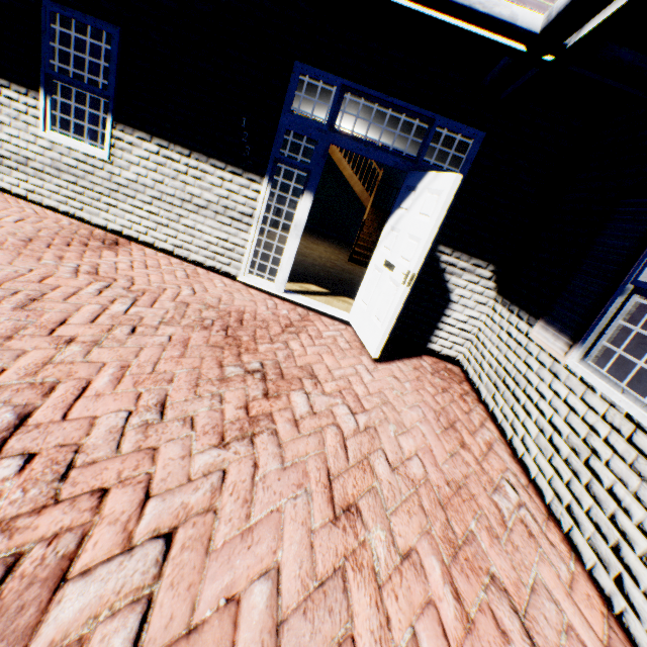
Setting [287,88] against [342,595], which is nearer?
[342,595]

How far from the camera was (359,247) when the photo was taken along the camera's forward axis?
1029 cm

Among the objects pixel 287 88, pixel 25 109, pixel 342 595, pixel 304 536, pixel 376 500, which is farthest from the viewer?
pixel 25 109

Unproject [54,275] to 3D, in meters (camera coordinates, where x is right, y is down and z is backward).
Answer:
(-2.72, -0.49, -3.27)

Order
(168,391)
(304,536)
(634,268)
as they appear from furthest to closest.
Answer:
(634,268)
(168,391)
(304,536)

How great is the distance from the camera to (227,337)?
11.2ft

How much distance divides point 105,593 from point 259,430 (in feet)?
3.89

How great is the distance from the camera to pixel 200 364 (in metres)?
2.81

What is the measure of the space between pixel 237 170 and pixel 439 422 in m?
4.14

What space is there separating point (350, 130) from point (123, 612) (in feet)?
31.5

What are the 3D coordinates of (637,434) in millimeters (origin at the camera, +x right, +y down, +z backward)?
(2087, 736, -2150)

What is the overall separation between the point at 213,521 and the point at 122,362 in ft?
4.80

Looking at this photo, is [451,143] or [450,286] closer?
[450,286]

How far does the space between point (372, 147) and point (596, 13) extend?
2.40 m

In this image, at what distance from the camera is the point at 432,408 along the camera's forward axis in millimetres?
3588

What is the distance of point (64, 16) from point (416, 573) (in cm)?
728

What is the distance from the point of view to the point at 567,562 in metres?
2.25

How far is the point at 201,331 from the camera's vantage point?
3332 mm

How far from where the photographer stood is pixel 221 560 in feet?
4.90

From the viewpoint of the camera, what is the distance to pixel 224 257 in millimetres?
4949

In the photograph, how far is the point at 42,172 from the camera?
15.9 ft

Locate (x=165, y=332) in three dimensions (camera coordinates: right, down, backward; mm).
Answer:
(-1501, 82, -3068)
